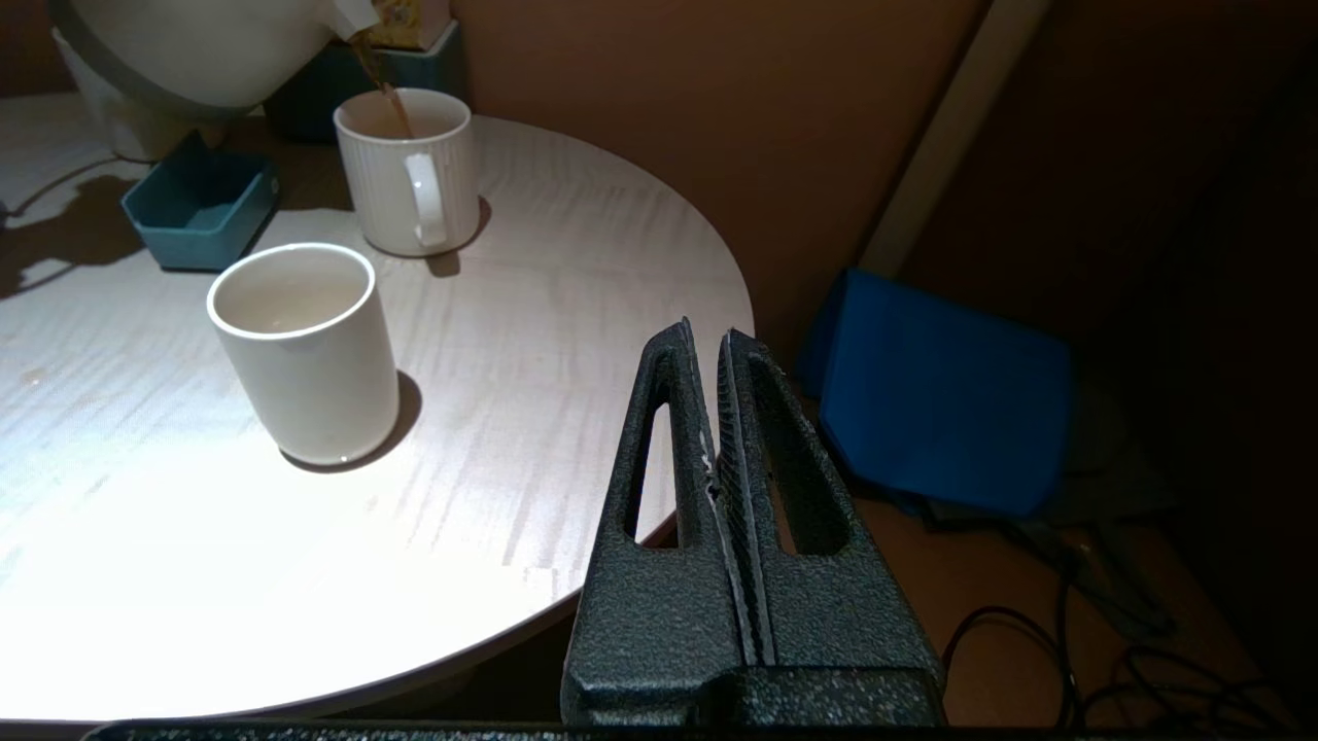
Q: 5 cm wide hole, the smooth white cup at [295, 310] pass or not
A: No
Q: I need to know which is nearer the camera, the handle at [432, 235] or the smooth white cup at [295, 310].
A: The smooth white cup
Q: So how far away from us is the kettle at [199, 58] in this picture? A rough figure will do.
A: 41 cm
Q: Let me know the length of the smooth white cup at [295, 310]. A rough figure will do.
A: 12 cm
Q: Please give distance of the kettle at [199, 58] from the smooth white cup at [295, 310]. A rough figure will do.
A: 20 cm
